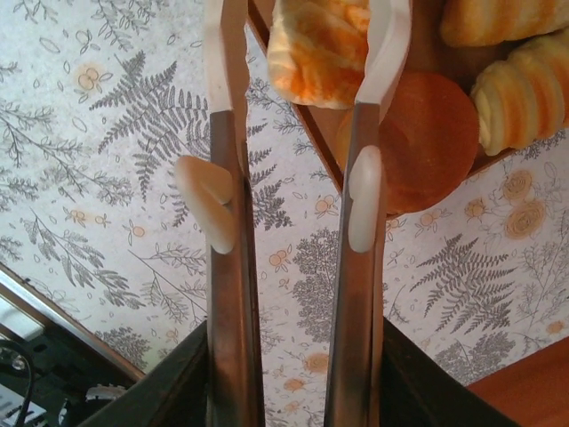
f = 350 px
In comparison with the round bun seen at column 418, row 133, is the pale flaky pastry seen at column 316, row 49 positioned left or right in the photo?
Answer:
left
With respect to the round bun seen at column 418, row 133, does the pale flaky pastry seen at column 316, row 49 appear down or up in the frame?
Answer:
up
